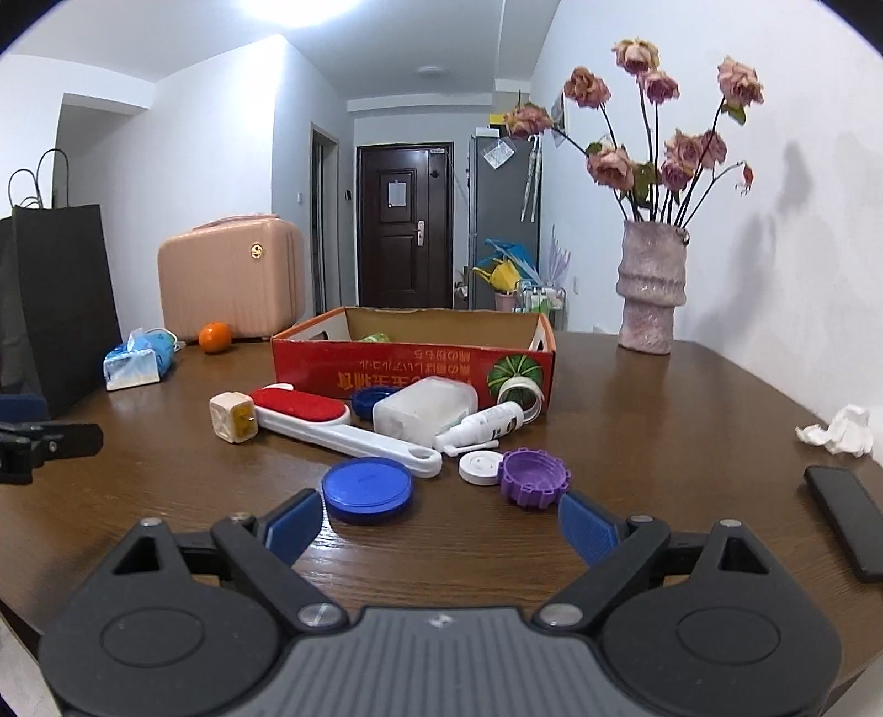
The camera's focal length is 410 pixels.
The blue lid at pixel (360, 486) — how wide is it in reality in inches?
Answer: 2.5
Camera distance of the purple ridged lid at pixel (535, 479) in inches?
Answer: 11.2
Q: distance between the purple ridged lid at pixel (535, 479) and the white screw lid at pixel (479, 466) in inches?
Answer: 2.0
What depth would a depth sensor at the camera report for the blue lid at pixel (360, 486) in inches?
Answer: 11.2
